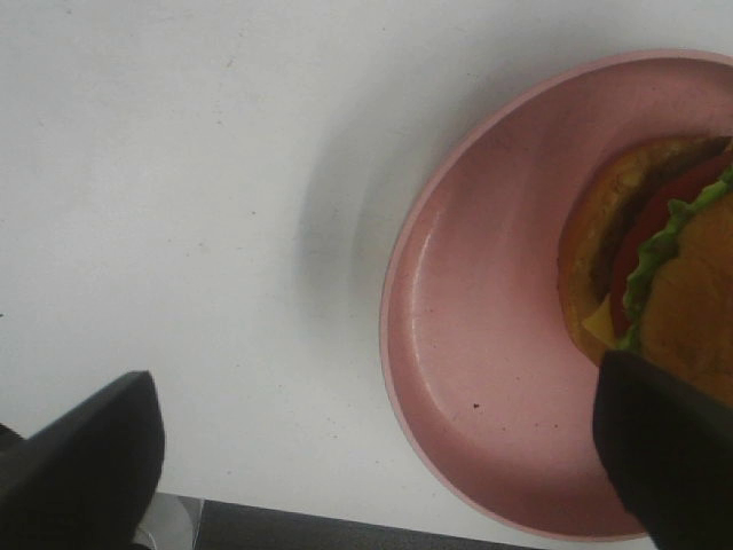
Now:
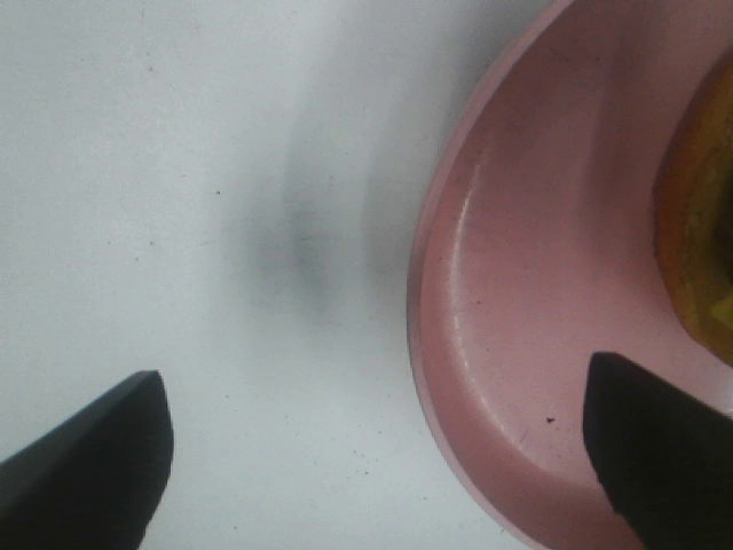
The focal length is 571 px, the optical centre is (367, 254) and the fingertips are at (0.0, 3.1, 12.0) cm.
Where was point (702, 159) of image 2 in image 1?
[586, 222]
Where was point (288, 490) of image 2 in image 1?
[274, 445]
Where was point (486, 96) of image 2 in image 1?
[447, 167]
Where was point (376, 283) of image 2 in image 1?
[358, 290]
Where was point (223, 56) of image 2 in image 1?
[271, 120]
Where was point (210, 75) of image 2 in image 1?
[259, 131]
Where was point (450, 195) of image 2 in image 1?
[417, 231]
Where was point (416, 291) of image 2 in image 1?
[387, 297]
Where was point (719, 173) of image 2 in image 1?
[596, 233]
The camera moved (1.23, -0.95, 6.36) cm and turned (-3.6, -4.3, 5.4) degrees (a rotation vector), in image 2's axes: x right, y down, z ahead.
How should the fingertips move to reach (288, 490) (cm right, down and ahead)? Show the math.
Same point in image 1: (274, 445)
Lens distortion: small
With the camera's turn undone = (274, 445) rotated by (3.6, 4.3, -5.4) degrees = (335, 410)
Shift in y = 410 − 490 = -80 px
Pixels from centre = 410 − 254 = 156 px
Depth = (focal length × move down − pixels from centre × move ahead) ÷ shift = (571 × (-0.95) − 156 × 6.36) ÷ (-80) = (-542.45 − 992.16) ÷ (-80) = -1534.61 ÷ (-80) = 19.2 cm
Right of the camera = (x − centre x) × depth ÷ focal length = (288 − 367) × 19.2 ÷ 571 = -2.7 cm
Down from the camera = (y − centre y) × depth ÷ focal length = (490 − 254) × 19.2 ÷ 571 = 7.9 cm
Offset = (right, down, depth) − fingertips = (-2.7, 7.9, 19.2) − (0.0, 3.1, 12.0) = (-2.7, 4.8, 7.2) cm
Between the fingers? no
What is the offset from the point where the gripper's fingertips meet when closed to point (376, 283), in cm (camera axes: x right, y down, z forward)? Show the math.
Same point in image 1: (358, 290)
Lens distortion: small
With the camera's turn undone = (358, 290) rotated by (3.6, 4.3, -5.4) degrees = (403, 253)
Shift in y = 253 − 283 = -30 px
Pixels from centre = 253 − 254 = -1 px
Depth = (focal length × move down − pixels from centre × move ahead) ÷ shift = (571 × (-0.95) − (-1) × 6.36) ÷ (-30) = (-542.45 − (-6.36)) ÷ (-30) = -536.09 ÷ (-30) = 17.9 cm
Right of the camera = (x − centre x) × depth ÷ focal length = (376 − 367) × 17.9 ÷ 571 = 0.3 cm
Down from the camera = (y − centre y) × depth ÷ focal length = (283 − 254) × 17.9 ÷ 571 = 0.9 cm
Offset = (right, down, depth) − fingertips = (0.3, 0.9, 17.9) − (0.0, 3.1, 12.0) = (0.3, -2.2, 5.9) cm
Between the fingers? no
